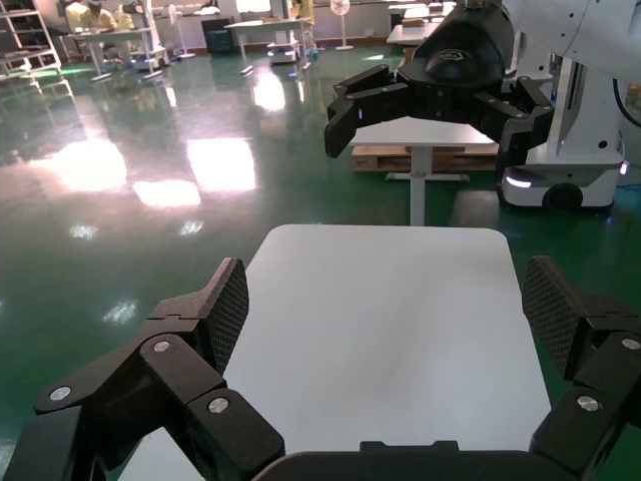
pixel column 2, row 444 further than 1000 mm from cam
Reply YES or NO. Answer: YES
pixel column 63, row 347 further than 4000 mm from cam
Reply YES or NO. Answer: NO
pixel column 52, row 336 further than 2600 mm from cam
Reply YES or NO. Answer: NO
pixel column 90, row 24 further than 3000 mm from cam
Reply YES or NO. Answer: YES
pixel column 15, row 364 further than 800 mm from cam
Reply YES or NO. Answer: YES
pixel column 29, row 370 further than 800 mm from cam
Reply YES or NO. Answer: YES
